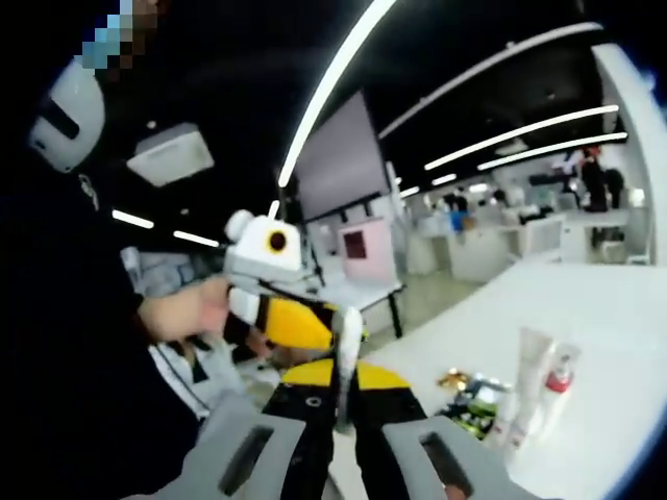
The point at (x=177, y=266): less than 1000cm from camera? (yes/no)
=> Yes
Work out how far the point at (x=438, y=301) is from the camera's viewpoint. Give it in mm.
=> Maybe 2520mm.
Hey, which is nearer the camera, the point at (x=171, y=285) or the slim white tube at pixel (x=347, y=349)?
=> The slim white tube at pixel (x=347, y=349) is nearer the lens.
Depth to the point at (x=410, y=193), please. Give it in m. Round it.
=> The camera is 5.01m from the point at (x=410, y=193).
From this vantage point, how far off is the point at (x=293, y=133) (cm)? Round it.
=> I'd say 281cm.
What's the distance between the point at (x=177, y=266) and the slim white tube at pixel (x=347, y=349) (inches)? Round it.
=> That's roughly 223in.
